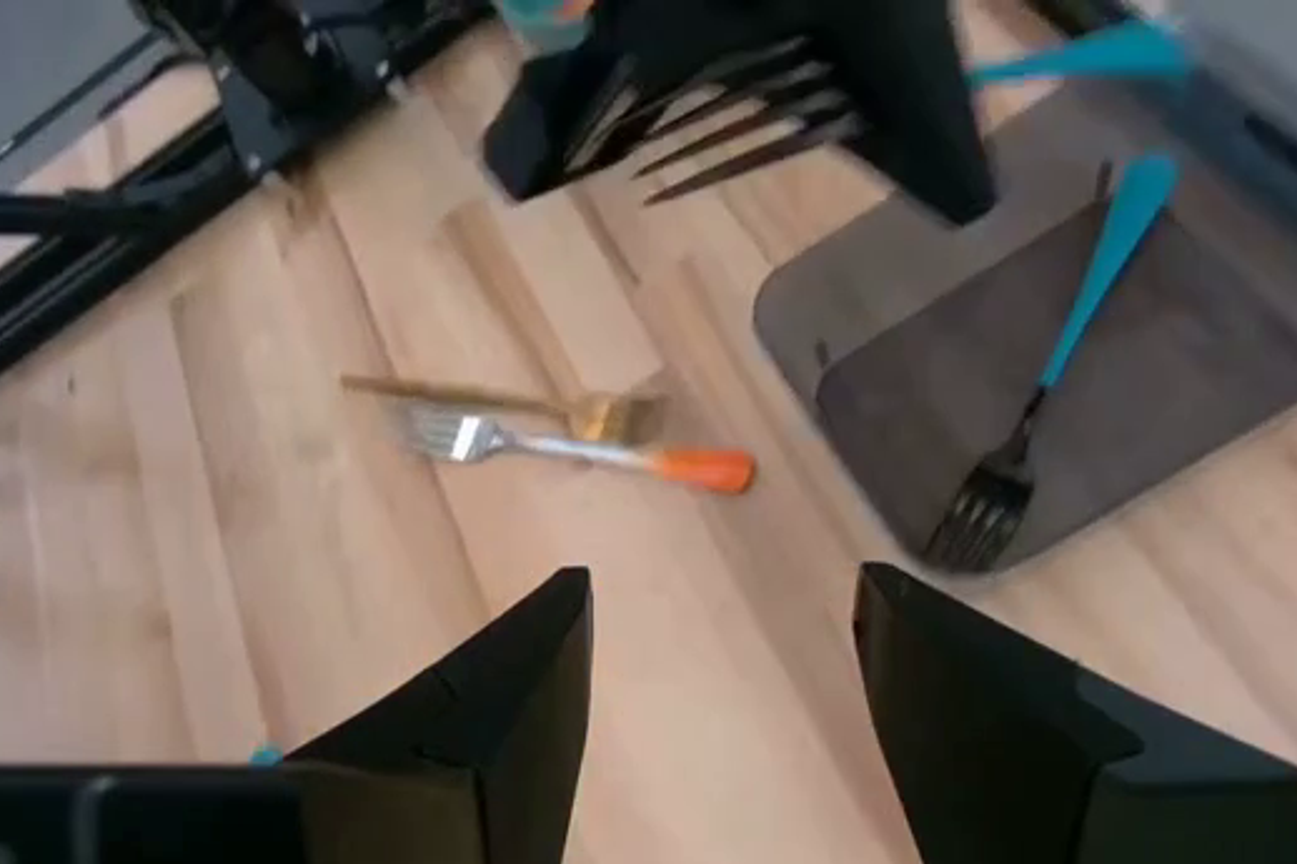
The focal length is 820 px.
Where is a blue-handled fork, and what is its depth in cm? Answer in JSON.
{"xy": [977, 527], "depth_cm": 32.5}
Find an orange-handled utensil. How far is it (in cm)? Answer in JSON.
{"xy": [459, 437], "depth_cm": 43.1}
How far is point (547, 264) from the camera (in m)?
0.455
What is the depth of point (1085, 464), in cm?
32.4
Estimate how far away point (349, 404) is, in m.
0.470
